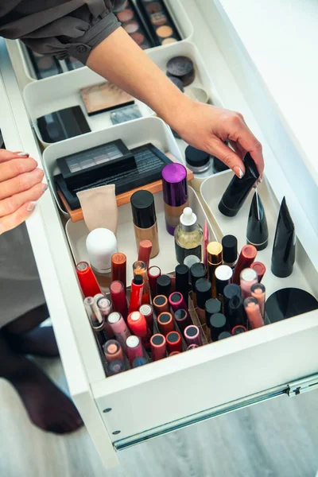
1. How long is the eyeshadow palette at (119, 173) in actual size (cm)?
17.6cm
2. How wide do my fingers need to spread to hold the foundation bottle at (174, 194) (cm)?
3.4cm
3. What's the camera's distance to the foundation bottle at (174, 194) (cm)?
111.3cm
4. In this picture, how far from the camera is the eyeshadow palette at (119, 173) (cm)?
118.1cm
